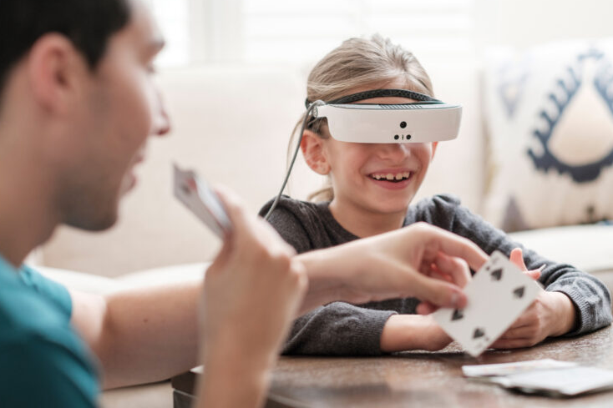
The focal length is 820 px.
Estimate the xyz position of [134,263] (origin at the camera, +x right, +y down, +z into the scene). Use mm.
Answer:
(-571, 197, 2735)

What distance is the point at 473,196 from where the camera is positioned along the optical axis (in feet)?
10.1

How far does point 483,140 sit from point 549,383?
219 cm

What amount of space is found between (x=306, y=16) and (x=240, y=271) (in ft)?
9.80

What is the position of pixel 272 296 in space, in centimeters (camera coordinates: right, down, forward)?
(-4, 10, 90)

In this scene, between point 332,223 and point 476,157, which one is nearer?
point 332,223

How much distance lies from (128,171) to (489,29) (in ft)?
10.8

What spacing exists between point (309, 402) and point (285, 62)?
223 cm

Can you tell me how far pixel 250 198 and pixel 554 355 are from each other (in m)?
1.69

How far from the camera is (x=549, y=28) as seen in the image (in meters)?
3.94

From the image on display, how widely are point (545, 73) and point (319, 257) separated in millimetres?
2142

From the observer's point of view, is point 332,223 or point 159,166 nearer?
point 332,223

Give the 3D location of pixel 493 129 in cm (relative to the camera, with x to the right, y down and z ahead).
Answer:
(71, -28, 308)

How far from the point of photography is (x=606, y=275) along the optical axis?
244 cm

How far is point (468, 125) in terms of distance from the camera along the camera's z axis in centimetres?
312

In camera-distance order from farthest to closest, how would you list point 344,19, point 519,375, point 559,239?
point 344,19 → point 559,239 → point 519,375

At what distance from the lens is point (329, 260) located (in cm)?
117

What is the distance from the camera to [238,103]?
2.92 m

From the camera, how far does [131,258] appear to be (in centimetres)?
273

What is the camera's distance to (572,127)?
2981 mm

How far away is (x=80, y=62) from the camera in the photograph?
0.89m

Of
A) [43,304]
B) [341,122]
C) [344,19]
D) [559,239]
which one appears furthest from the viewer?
[344,19]

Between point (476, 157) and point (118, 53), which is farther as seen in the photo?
point (476, 157)
